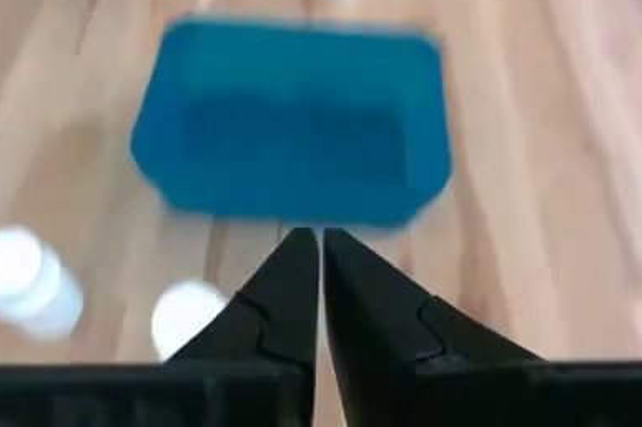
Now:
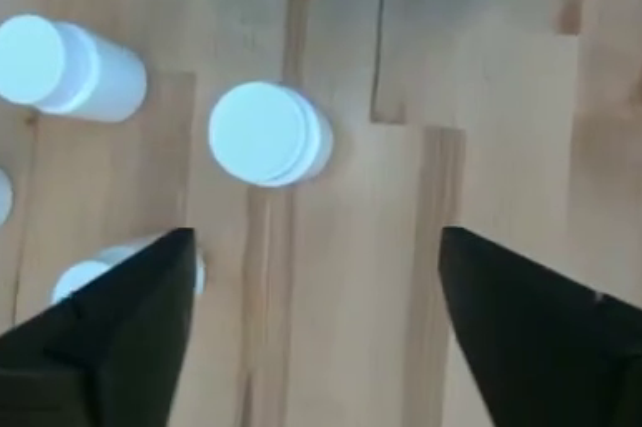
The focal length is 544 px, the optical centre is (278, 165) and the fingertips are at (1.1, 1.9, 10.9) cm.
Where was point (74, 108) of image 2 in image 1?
[31, 310]
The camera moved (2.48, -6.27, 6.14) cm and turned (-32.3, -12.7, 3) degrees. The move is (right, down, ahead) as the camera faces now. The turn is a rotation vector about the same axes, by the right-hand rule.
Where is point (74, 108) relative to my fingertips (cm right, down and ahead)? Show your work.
In image 1: (31, 310)
Lens distortion: small
Corrected for the turn = (31, 310) rotated by (32.3, 12.7, -3) degrees = (166, 4)
Disparity in y = 4 - 108 = -104 px
Pixels from centre = 4 - 165 = -161 px
Depth = (focal length * move down - pixels from centre * move ahead) / disparity = (544 * (-6.27) - (-161) * 6.14) / (-104) = (-3410.88 - (-988.54)) / (-104) = -2422.34 / (-104) = 23.3 cm
Right of the camera = (x - centre x) * depth / focal length = (74 - 278) * 23.3 / 544 = -8.7 cm
Down from the camera = (y - centre y) * depth / focal length = (108 - 165) * 23.3 / 544 = -2.4 cm
Offset = (right, down, depth) - fingertips = (-8.7, -2.4, 23.3) - (1.1, 1.9, 10.9) = (-9.8, -4.3, 12.4) cm
Is that point where the fingertips would close? no
